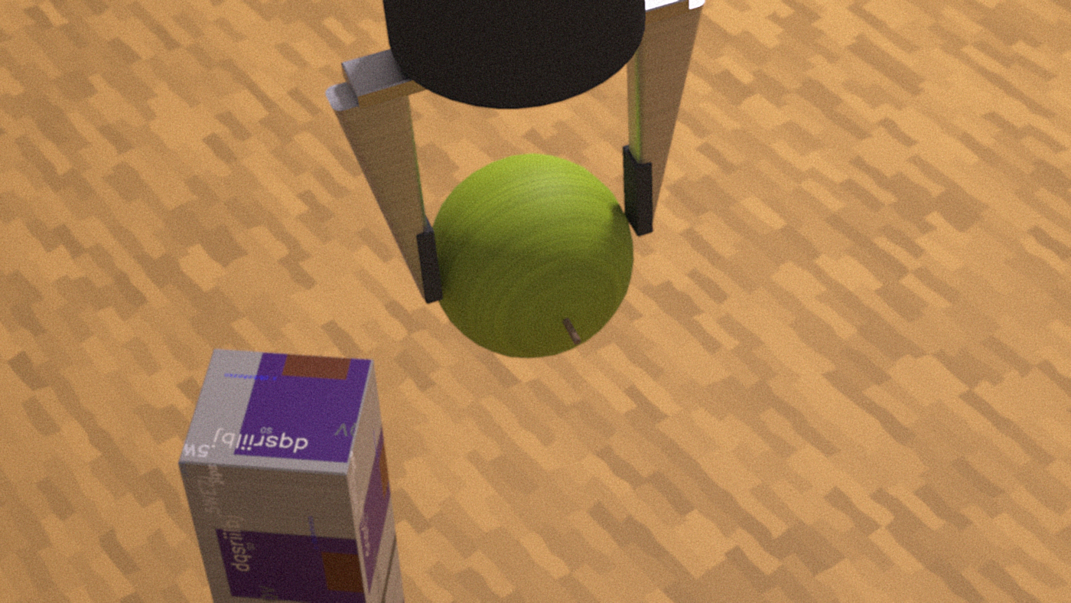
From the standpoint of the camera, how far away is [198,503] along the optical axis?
2.600 ft

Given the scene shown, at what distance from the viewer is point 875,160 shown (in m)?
1.176

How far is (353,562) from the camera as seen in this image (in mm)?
810

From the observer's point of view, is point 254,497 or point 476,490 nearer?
point 254,497

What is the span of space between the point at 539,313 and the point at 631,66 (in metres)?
0.085

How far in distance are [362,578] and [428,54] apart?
35.1 cm

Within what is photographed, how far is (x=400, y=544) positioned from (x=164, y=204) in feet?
1.010

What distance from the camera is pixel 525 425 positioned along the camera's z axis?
1031 mm

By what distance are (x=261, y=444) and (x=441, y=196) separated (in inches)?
16.02

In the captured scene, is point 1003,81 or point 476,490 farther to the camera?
point 1003,81

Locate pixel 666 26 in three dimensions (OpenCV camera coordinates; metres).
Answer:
(0.040, -0.084, 0.571)

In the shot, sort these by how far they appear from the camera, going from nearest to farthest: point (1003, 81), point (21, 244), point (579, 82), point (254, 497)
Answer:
1. point (579, 82)
2. point (254, 497)
3. point (21, 244)
4. point (1003, 81)

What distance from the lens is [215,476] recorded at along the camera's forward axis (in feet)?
2.550

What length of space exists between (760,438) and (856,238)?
0.557 feet

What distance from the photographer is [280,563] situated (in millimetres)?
817

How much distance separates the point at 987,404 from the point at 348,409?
0.408m

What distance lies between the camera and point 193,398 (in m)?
1.051

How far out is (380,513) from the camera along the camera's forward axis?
0.854 metres

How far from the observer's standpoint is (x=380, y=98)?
54.5 centimetres

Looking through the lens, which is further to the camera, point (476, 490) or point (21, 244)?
point (21, 244)

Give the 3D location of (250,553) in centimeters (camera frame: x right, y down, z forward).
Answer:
(-12.4, 10.9, 81.4)

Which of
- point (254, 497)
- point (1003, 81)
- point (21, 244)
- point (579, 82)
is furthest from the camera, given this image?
point (1003, 81)

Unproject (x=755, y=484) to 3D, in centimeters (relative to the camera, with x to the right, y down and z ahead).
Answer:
(11.7, 9.7, 99.9)
